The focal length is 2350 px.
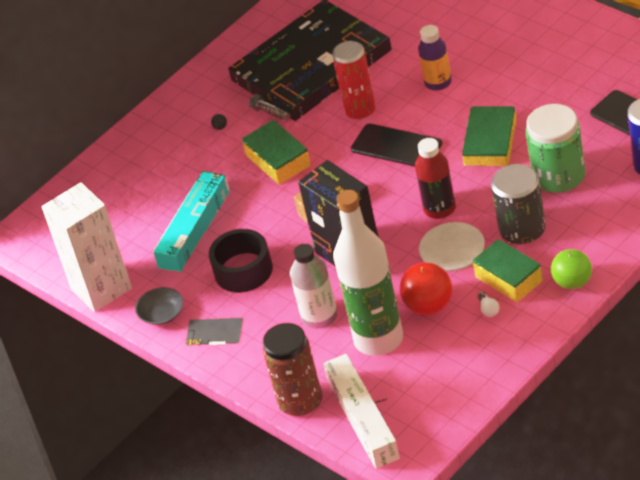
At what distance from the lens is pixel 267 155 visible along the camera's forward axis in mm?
3833

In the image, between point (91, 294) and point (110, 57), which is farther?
point (110, 57)

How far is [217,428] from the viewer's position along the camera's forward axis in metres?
4.364

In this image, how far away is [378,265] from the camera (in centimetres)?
341.7

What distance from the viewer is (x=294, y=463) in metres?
4.274

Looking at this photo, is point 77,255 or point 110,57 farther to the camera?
point 110,57

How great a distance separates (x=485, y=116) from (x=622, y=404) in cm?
70.5

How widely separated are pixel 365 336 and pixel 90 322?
0.474 metres

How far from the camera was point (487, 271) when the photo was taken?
3.576 metres

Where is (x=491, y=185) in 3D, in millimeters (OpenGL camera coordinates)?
(263, 84, -3601)

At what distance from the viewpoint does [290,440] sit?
11.390ft

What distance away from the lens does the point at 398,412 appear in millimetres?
3455

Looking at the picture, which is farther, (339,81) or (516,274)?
(339,81)

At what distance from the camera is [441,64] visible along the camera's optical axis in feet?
12.780

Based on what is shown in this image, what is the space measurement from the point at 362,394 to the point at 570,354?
3.263ft

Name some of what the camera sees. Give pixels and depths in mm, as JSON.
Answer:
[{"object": "jar", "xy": [556, 147], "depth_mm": 3639}]

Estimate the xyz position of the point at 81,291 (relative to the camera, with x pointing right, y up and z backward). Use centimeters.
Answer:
(-37.6, -8.1, -370.1)

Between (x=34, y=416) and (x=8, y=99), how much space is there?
0.654 meters
